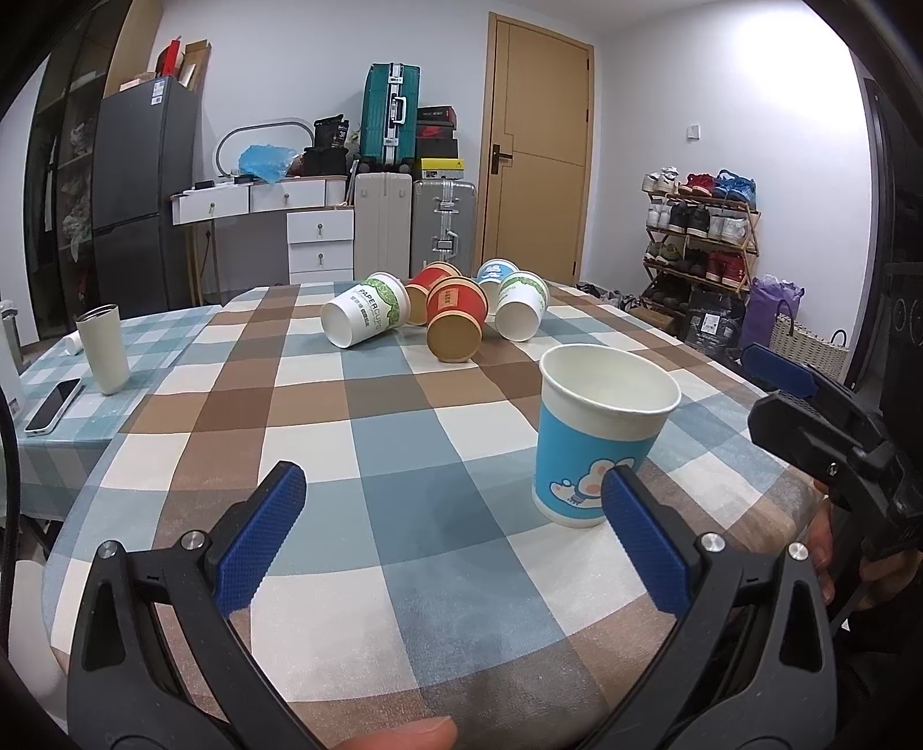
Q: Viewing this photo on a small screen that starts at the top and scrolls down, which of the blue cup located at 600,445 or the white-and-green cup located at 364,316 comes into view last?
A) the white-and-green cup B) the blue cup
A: B
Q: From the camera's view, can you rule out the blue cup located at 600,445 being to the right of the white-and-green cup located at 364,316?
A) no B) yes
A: A
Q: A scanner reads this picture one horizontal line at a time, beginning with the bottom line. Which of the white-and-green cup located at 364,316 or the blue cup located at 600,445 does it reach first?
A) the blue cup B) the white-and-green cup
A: A
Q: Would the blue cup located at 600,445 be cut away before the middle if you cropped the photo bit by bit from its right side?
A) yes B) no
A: A
